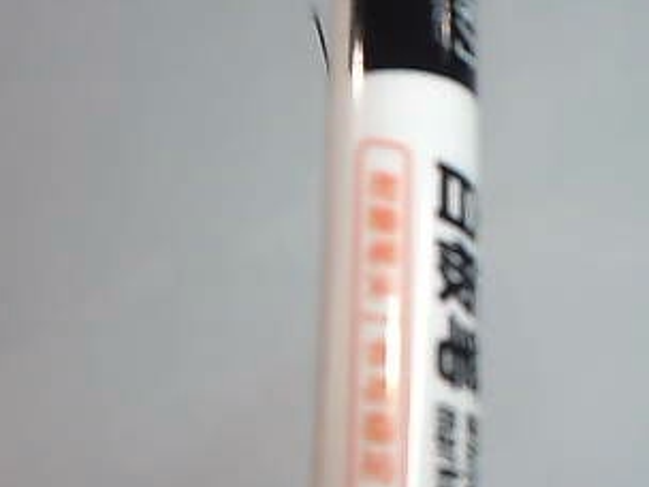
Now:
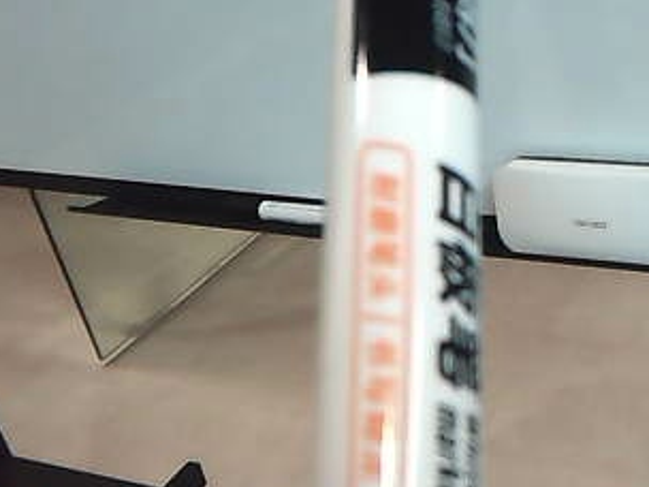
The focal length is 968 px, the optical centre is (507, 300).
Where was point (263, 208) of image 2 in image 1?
out of view
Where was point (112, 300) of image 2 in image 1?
out of view
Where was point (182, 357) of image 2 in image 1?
out of view
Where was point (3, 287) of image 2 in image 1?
out of view
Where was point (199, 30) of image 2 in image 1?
[170, 450]
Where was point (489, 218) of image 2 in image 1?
out of view
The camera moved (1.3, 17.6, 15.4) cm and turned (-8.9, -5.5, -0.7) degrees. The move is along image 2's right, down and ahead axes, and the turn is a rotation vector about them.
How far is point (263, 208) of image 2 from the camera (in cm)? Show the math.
In image 1: out of view, so can't triangulate
Estimated depth ≈ 70.5 cm
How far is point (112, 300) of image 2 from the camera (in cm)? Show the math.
In image 1: out of view, so can't triangulate
Estimated depth ≈ 188.2 cm
